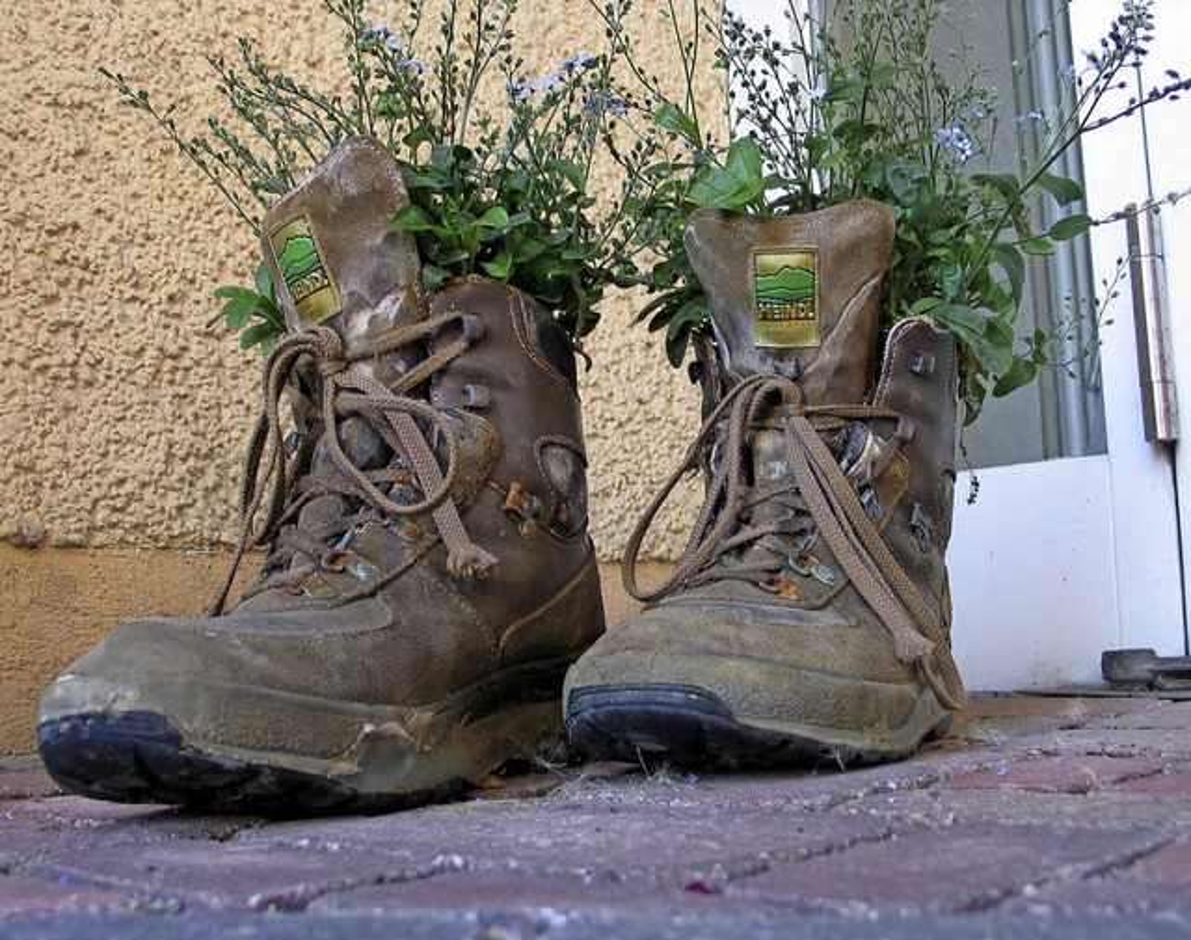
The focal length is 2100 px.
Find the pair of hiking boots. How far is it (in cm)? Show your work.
Position in the image: (507, 557)
Endpoints: (53, 684), (953, 438)
Size in pixels = √((953 - 53)² + (684 - 438)²) = 933 px
Actual size ≈ 36.6 cm
Distance from the camera = focal length · actual size / size in pixels = 2100 · 36.6 / 933 = 82.4 cm
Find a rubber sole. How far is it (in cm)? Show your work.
Position in the image: (291, 773)
Endpoints: (41, 754), (559, 736)
Size in pixels = √((559 - 41)² + (754 - 736)²) = 518 px
Actual size ≈ 17.8 cm
Distance from the camera = focal length · actual size / size in pixels = 2100 · 17.8 / 518 = 72.2 cm
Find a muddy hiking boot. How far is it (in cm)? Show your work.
Position in the image: (367, 548)
Endpoints: (255, 805), (479, 280)
Size in pixels = √((479 - 255)² + (805 - 280)²) = 571 px
Actual size ≈ 22.0 cm
Distance from the camera = focal length · actual size / size in pixels = 2100 · 22.0 / 571 = 80.9 cm
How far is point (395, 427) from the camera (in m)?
0.812
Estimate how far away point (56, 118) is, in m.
1.059
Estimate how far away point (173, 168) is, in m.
1.103
